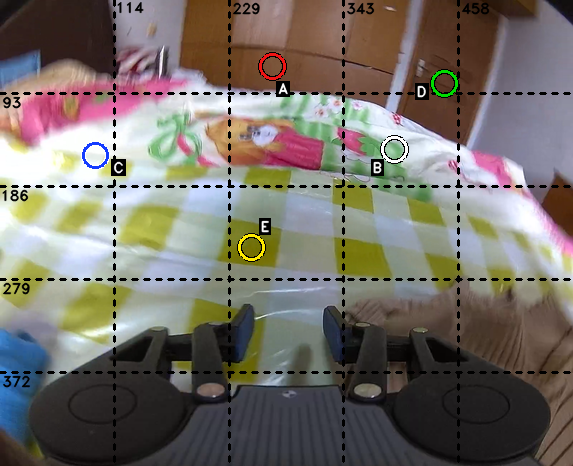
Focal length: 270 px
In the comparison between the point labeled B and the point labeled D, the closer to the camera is the point labeled B.
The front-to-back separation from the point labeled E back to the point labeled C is 0.063 m.
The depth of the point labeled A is 1.618 m.
